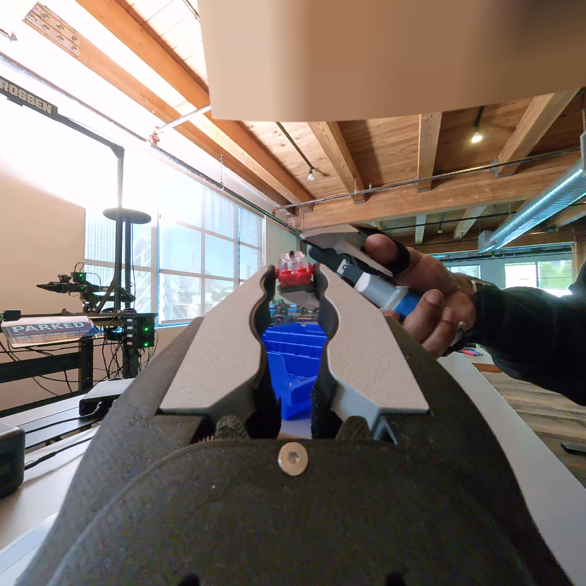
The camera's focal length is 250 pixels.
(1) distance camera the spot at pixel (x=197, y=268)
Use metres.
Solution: 3.59 meters
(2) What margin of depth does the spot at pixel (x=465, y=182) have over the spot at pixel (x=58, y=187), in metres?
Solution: 2.26 meters
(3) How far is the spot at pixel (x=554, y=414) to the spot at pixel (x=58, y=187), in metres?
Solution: 4.60 meters
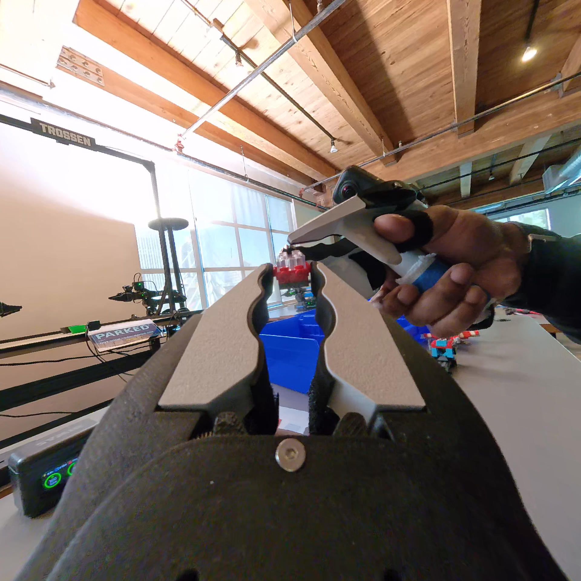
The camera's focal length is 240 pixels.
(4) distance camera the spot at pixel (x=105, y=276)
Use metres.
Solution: 2.28 meters
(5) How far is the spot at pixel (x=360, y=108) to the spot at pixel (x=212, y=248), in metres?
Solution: 2.66 meters
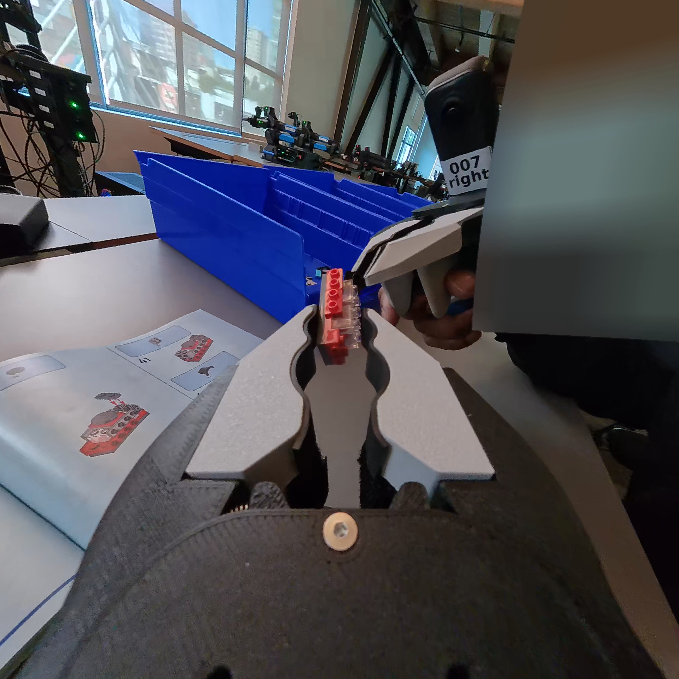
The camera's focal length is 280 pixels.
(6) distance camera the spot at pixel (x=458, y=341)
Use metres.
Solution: 0.24 meters
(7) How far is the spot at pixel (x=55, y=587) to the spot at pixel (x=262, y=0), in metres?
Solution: 4.65 meters
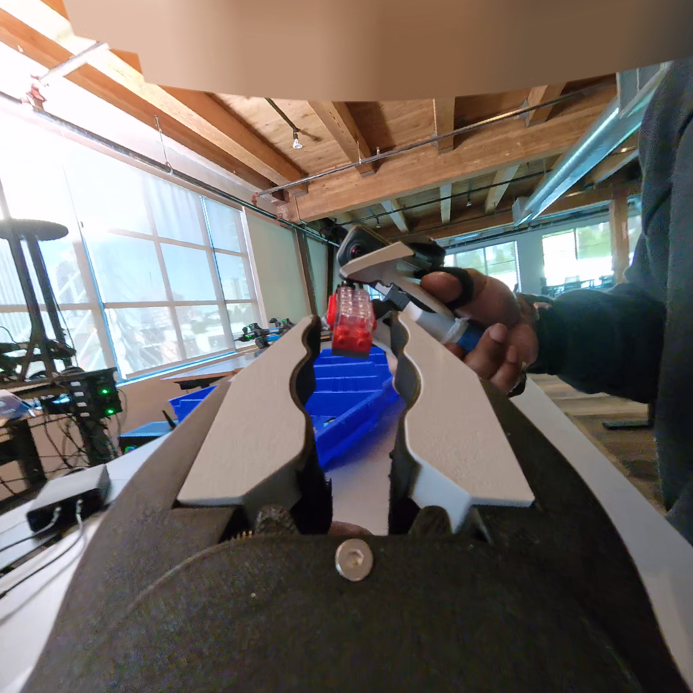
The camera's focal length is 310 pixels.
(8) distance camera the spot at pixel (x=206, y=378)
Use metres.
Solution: 2.55 meters
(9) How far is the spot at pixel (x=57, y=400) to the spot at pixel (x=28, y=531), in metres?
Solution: 1.65 meters
